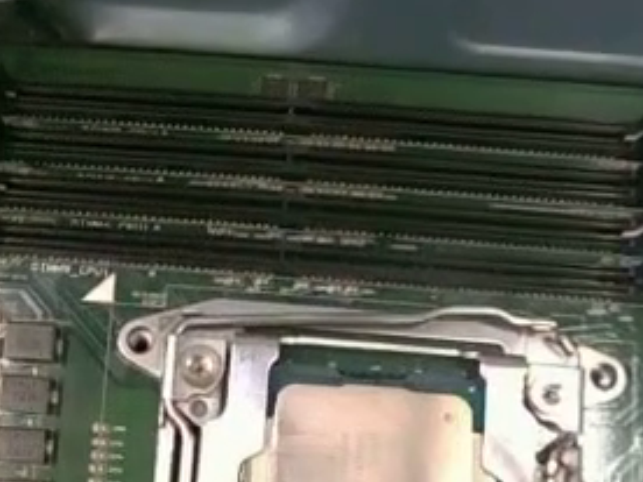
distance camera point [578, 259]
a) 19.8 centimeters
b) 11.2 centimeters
a
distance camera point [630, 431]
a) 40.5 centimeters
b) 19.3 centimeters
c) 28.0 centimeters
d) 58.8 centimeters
b
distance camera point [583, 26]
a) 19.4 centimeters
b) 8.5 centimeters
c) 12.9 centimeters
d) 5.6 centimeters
a
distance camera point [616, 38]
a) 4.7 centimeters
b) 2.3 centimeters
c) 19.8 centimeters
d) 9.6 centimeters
c
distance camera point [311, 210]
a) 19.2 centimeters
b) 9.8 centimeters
a
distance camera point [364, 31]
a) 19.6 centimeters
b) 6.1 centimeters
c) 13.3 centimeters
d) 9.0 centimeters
a
